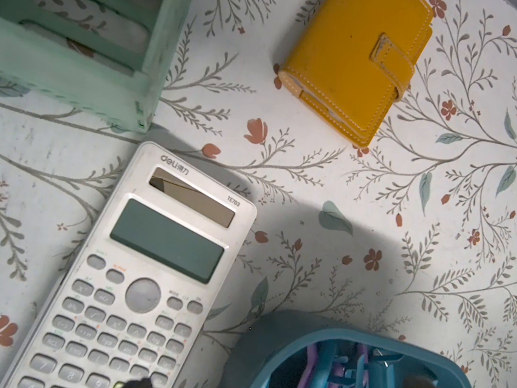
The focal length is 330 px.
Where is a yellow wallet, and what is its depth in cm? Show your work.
Position in the image: (347, 70)
Opposite edges: (316, 14), (412, 75)
Size in pixels = sqrt((412 - 316)^2 + (75 - 14)^2) = 114 px
Physical size ≈ 7.6 cm
Depth = focal length * physical size / size in pixels = 330 * 7.6 / 114 = 22.0 cm
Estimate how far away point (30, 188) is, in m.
0.17
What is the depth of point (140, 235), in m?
0.18
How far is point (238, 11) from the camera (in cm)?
20.5
